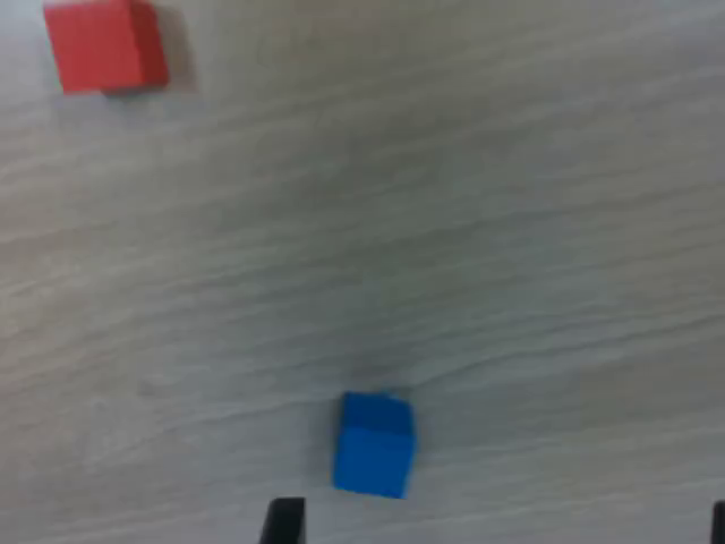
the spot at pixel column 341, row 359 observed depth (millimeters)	257
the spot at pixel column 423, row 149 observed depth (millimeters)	235
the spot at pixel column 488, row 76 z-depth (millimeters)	228
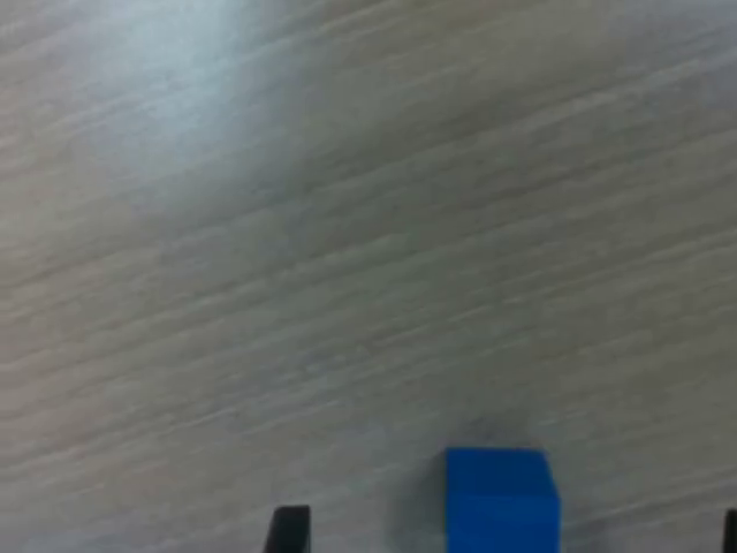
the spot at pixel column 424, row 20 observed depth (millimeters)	170
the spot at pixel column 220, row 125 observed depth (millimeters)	178
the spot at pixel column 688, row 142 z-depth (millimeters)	170
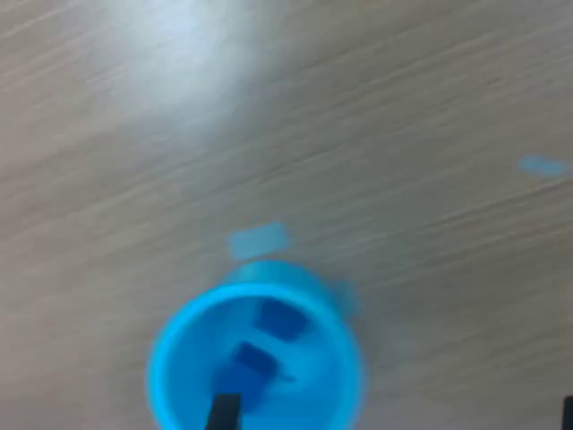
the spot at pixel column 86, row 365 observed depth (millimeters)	345
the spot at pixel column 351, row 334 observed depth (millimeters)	329
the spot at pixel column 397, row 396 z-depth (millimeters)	336
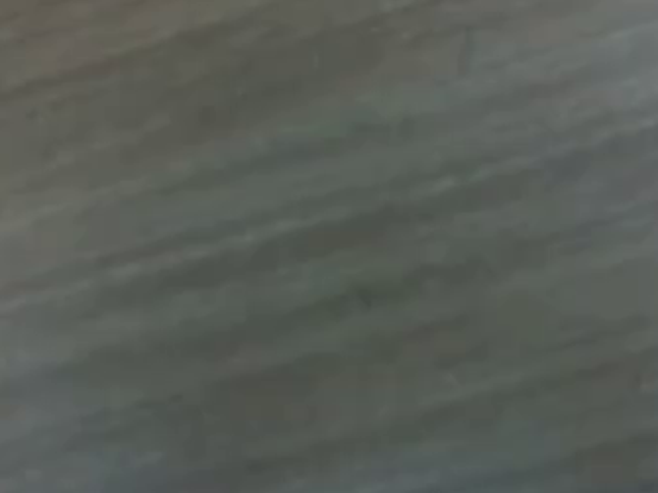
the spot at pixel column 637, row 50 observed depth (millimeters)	152
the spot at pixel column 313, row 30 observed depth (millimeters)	152
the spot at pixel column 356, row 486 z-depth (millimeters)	164
